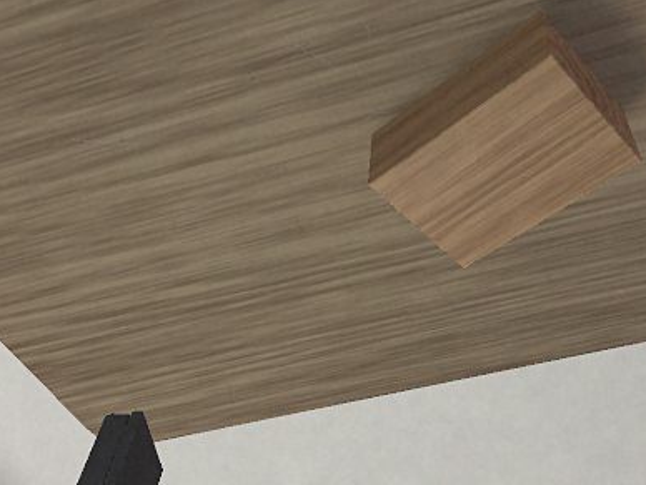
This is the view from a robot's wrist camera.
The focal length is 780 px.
(1) How far away along the pointing direction is the block from the gripper fingertips in mm? A rough figure will do. Don't use digits.
Solution: Eighty millimetres.
(2) Sideways adjustment for the block in mm? A rough figure will do. Don't use digits.
Solution: Right by fourteen millimetres.
(3) How far is the surface at (422, 257) in front of your fingers, counting only the gripper's forward direction in mm? A rough figure will do. Don't use digits.
Solution: One hundred four millimetres.
